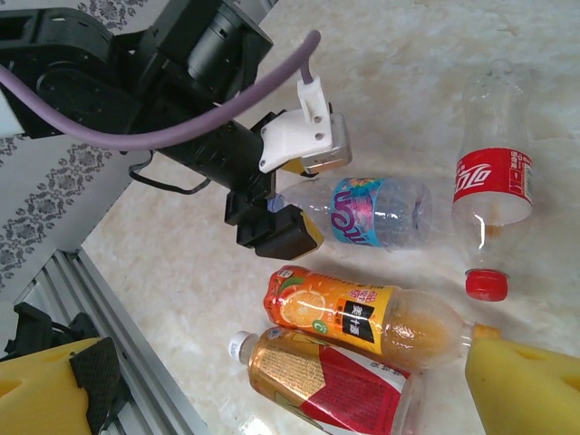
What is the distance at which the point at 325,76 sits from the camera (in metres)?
0.567

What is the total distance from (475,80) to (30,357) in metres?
0.484

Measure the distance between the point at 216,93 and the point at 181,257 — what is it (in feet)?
1.079

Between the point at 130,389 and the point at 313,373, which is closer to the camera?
the point at 313,373

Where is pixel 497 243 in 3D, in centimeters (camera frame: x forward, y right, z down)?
(30.7, 18.0, 1.9)

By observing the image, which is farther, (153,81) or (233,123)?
(233,123)

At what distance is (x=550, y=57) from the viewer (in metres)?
0.393

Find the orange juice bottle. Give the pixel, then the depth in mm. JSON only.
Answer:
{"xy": [362, 313], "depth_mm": 297}

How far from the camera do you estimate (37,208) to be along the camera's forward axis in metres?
0.666

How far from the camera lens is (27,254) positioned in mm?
682

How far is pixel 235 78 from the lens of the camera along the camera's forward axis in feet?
0.832

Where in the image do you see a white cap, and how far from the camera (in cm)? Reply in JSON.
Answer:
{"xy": [237, 345], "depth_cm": 35.4}

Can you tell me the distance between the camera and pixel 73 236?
728 millimetres

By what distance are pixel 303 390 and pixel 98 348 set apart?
0.764ft

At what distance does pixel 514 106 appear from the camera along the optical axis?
34.5cm

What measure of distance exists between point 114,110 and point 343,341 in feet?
0.838

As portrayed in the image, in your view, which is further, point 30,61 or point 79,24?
point 79,24

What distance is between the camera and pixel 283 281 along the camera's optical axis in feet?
1.135

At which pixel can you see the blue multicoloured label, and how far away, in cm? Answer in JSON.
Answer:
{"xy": [372, 213], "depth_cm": 33.0}

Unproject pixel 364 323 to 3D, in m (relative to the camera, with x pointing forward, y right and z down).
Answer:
(0.294, 0.062, 0.084)
